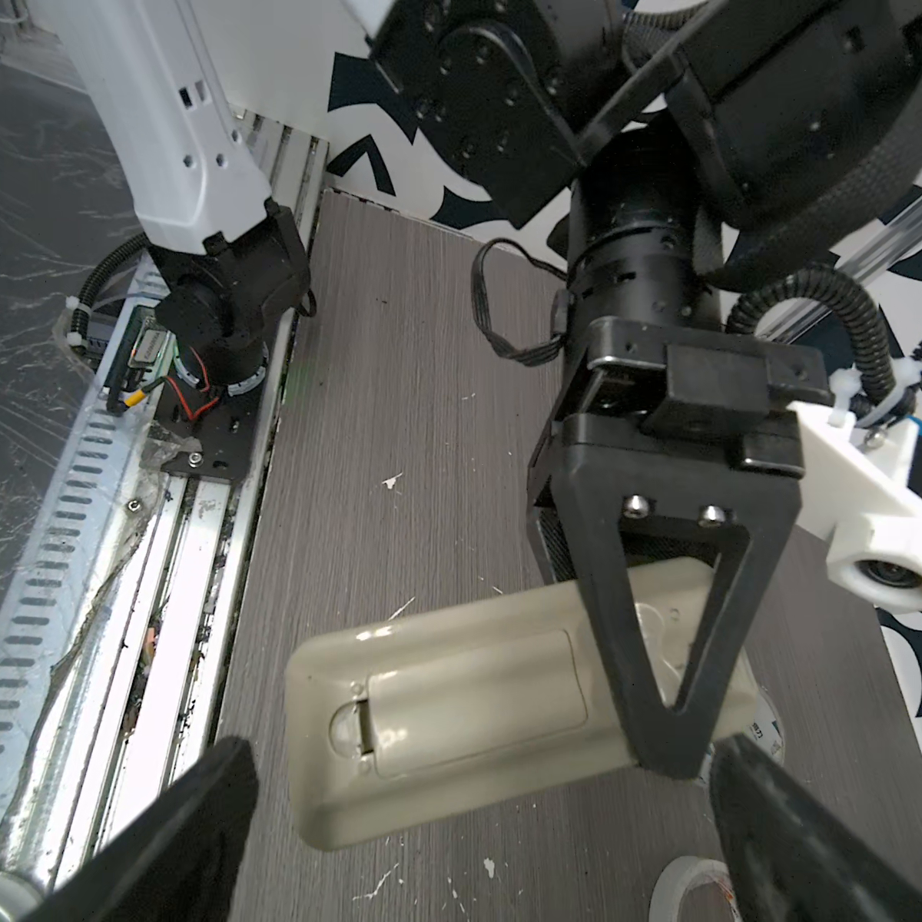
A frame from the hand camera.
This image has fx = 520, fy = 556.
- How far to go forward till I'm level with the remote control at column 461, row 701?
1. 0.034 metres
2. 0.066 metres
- 1
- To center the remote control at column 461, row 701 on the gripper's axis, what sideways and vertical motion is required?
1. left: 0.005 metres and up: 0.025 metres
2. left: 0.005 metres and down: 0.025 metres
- 2
